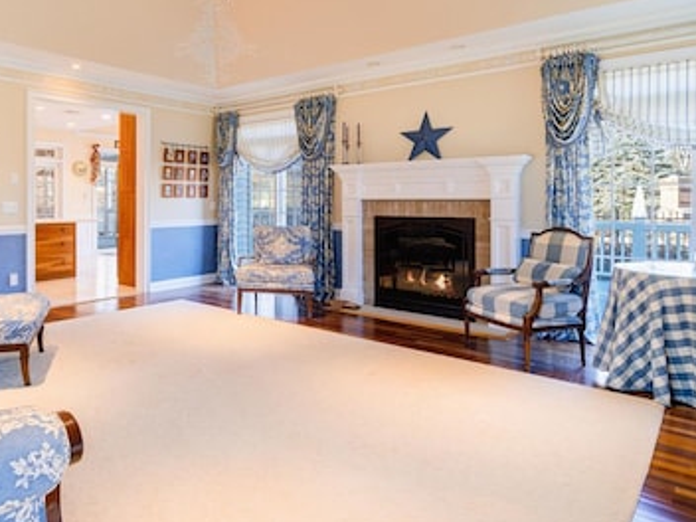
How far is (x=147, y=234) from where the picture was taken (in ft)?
21.8

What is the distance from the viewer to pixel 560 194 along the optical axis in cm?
489

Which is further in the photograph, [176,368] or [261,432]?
[176,368]

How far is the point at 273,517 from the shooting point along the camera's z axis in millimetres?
2188

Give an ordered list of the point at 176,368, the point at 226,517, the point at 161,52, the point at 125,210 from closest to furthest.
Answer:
the point at 226,517 → the point at 176,368 → the point at 161,52 → the point at 125,210

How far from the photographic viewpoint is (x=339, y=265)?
6478 millimetres

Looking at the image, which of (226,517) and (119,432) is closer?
(226,517)

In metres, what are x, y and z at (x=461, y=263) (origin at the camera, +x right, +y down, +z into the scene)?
(1.07, -0.01, 5.61)

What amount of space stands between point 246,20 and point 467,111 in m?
2.59

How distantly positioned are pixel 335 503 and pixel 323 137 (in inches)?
184

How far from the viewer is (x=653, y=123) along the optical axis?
4.62 m

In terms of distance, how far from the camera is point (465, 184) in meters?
5.39

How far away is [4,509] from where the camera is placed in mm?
1044

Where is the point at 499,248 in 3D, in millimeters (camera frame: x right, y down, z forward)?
(1331, -154, 5232)

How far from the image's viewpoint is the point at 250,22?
5.56 metres

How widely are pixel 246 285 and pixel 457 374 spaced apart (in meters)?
2.43

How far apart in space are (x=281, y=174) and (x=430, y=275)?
8.05 ft

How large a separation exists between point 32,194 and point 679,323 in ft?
19.0

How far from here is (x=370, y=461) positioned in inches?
106

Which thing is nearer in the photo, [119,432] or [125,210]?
[119,432]

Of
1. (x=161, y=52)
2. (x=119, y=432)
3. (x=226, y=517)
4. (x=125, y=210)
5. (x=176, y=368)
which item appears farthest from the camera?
(x=125, y=210)

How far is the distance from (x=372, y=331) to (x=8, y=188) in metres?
4.11

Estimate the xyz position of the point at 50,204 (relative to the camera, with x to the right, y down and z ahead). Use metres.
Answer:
(-5.98, -1.11, 9.69)
